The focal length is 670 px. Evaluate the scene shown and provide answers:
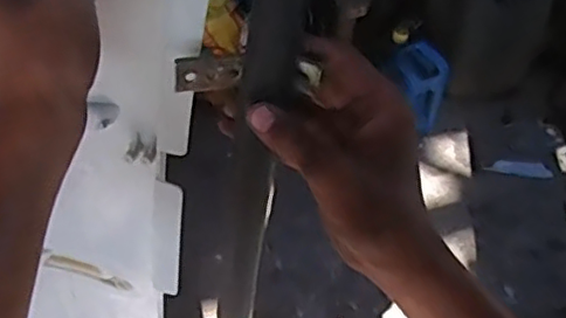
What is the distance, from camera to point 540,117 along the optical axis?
201.9 cm

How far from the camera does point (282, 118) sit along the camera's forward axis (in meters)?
0.380

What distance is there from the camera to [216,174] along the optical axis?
1.495 ft

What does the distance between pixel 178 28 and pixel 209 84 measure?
4.3 cm

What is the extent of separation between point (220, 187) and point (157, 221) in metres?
0.071

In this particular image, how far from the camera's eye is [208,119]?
436 millimetres

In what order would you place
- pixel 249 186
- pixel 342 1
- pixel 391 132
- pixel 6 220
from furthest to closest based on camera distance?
pixel 342 1 → pixel 249 186 → pixel 391 132 → pixel 6 220

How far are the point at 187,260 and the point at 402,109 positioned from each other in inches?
8.92

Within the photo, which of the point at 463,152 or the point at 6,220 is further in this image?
the point at 463,152

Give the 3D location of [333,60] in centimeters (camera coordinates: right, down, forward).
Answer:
(2.9, -5.6, 38.4)

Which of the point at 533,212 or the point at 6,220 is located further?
the point at 533,212

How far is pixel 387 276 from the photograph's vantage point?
0.384m

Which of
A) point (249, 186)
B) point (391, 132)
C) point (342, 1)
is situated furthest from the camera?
point (342, 1)

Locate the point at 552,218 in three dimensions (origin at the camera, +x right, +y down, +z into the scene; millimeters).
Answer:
(730, 159, 1919)

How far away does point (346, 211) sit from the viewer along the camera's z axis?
1.216 ft

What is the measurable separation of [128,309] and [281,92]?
322mm

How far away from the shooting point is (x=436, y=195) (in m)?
1.934

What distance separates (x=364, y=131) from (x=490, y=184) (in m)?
1.700

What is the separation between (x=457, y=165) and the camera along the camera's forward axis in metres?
1.982

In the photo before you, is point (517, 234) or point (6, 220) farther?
point (517, 234)

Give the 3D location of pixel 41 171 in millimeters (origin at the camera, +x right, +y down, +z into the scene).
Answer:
(-110, 6, 298)

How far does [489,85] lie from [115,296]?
1621mm

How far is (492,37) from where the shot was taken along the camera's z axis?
1946 mm
